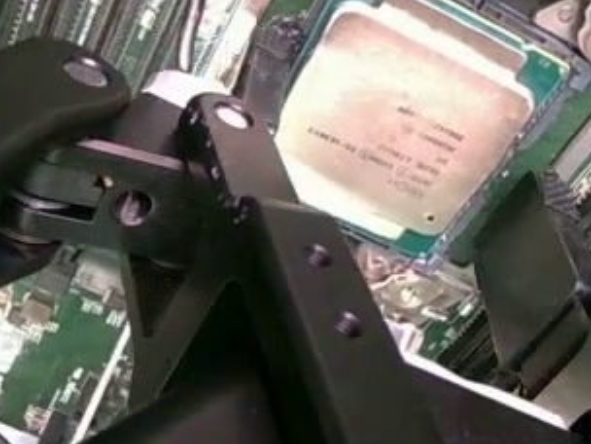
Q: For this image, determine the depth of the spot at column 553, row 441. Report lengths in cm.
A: 9.0 centimeters
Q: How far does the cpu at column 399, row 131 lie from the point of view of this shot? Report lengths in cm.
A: 14.6 centimeters
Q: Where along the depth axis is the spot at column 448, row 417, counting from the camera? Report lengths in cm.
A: 8.6 centimeters
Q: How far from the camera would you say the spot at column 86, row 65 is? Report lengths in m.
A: 0.110 meters
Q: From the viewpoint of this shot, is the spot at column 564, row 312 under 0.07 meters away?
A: No
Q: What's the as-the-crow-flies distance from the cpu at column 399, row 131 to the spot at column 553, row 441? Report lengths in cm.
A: 7.1 centimeters
